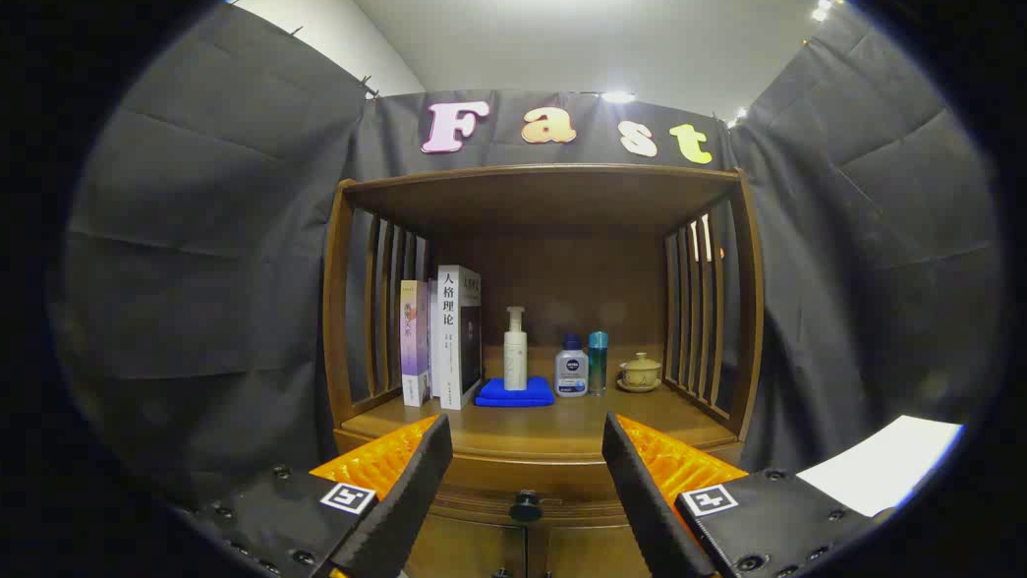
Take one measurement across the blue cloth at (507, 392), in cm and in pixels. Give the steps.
True size ≈ 12.6 cm
Edge pixels: (477, 394), (550, 391)
Apparent size = √((550 − 477)² + (394 − 391)²) = 73 px
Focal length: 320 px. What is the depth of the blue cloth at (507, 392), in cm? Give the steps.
Distance from the camera = focal length × true size / apparent size = 320 × 12.6 / 73 = 55.2 cm
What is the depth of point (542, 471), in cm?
30.5
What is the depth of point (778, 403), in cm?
81.2
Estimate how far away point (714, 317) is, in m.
0.427
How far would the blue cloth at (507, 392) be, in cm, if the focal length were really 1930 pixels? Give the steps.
Distance from the camera = focal length × true size / apparent size = 1930 × 12.6 / 73 = 333.1 cm
